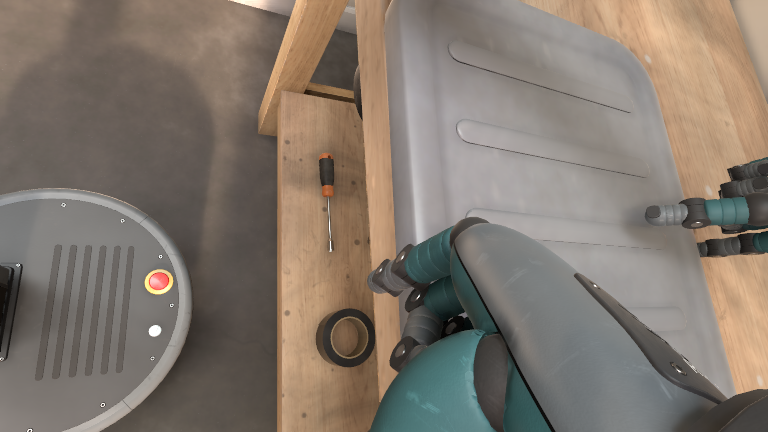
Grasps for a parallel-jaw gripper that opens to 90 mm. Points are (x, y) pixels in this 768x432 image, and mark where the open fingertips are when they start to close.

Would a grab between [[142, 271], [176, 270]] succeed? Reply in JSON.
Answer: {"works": false, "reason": "slips"}

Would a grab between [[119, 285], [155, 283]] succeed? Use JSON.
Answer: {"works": false, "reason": "finger_hits_object"}

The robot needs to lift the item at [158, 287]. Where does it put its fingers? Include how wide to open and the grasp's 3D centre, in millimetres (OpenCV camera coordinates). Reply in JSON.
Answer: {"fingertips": [[142, 286], [174, 276]], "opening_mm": 56, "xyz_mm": [-426, 124, 765]}

